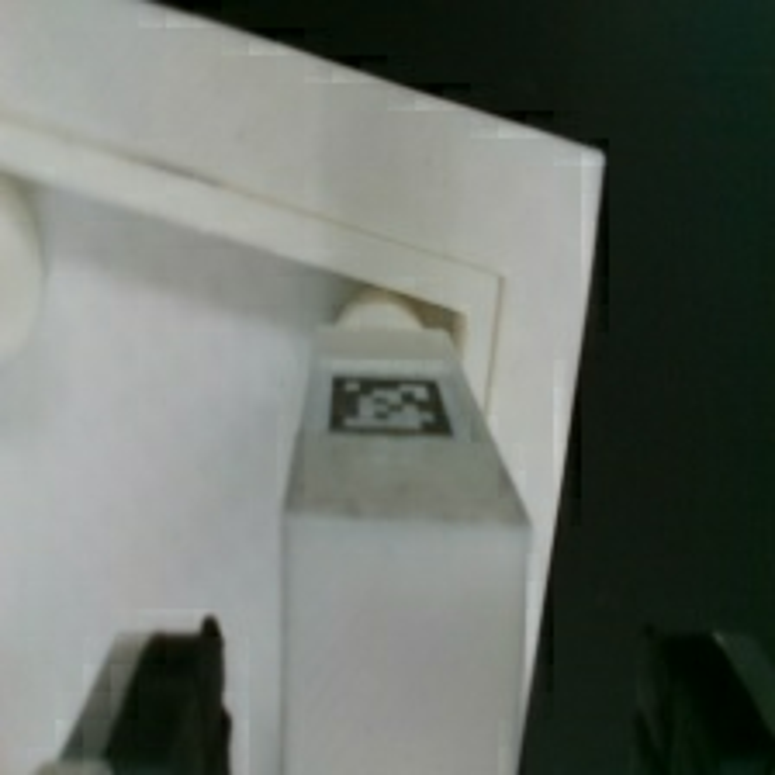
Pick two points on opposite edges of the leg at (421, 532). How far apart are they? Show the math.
Actual size ≈ 2.9 cm
Edges: (288, 532), (524, 532)
Apparent size = 524 − 288 = 236 px
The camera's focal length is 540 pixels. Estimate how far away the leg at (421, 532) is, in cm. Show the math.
Distance = focal length × actual size / apparent size = 540 × 2.9 / 236 = 6.6 cm
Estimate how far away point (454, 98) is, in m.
0.154
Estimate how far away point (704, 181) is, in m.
0.157
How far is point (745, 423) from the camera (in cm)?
16.5
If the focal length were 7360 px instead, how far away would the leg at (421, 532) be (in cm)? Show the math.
Distance = focal length × actual size / apparent size = 7360 × 2.9 / 236 = 90.4 cm
